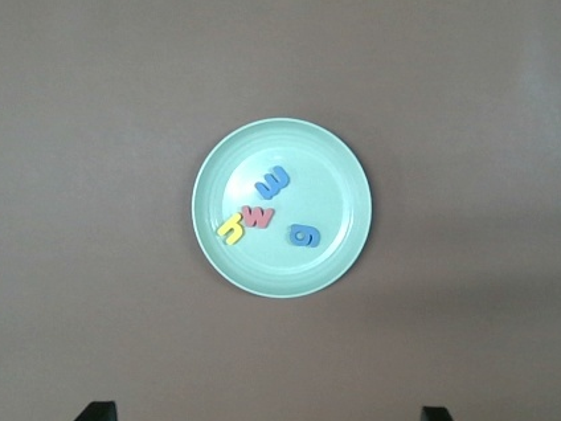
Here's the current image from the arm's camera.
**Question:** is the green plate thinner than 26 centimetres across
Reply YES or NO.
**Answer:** YES.

